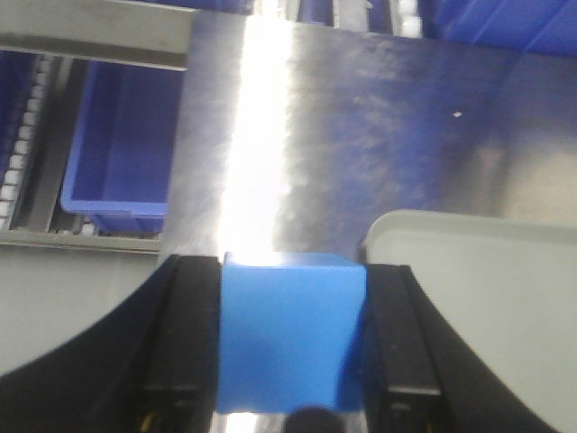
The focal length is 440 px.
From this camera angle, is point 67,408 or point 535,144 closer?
point 67,408

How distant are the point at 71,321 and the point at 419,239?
85.6cm

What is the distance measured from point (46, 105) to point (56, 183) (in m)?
0.213

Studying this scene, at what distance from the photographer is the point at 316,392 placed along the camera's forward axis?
0.347ft

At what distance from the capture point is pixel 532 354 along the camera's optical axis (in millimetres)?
309

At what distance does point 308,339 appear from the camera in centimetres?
10.4

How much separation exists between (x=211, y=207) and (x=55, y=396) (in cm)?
27.7

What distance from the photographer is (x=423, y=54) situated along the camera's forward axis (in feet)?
1.543

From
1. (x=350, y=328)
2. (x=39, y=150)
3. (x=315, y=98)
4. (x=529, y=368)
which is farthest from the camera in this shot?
(x=39, y=150)

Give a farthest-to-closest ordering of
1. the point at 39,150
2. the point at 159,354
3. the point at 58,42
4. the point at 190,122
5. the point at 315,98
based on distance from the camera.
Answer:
the point at 39,150, the point at 58,42, the point at 315,98, the point at 190,122, the point at 159,354

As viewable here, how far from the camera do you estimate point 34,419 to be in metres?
0.056

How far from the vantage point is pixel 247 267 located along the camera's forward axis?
3.96 inches

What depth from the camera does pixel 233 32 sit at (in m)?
0.440

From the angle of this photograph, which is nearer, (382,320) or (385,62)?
(382,320)

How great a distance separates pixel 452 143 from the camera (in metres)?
0.410

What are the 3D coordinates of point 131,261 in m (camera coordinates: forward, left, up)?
(1.041, 0.341, -0.151)

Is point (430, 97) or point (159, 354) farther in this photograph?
point (430, 97)

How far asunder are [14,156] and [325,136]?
2.743 ft

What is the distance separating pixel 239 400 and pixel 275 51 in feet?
1.251

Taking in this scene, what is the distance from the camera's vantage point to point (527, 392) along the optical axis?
29.6cm

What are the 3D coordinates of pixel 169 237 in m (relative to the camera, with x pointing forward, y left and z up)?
(0.319, 0.078, -0.030)

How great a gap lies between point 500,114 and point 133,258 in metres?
0.852

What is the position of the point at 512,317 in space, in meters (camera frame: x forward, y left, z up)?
(0.321, -0.168, -0.087)
